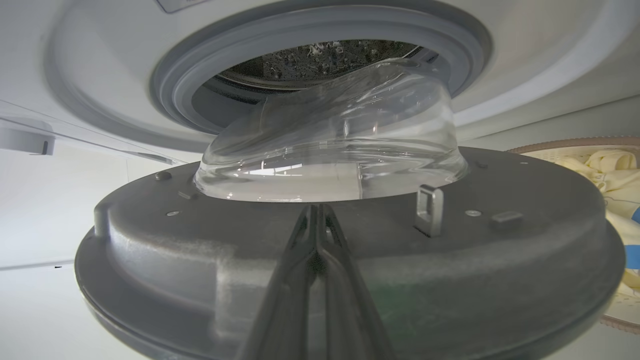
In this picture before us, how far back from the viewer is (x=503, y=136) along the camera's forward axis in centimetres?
54.0

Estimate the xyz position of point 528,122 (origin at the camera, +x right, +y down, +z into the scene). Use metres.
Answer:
(0.380, -0.101, 0.442)

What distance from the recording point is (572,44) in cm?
17.1

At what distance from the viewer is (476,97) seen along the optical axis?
321 millimetres

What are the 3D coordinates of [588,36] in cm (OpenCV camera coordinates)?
(18.4, -9.7, 15.8)

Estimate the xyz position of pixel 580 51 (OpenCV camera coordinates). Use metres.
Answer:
(0.200, -0.097, 0.180)

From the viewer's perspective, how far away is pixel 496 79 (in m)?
0.262

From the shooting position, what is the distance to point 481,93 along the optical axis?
310 mm

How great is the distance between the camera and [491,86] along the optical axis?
11.20 inches

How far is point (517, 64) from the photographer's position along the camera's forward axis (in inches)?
8.42

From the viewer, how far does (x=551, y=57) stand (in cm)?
19.5

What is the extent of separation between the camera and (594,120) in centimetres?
32.8
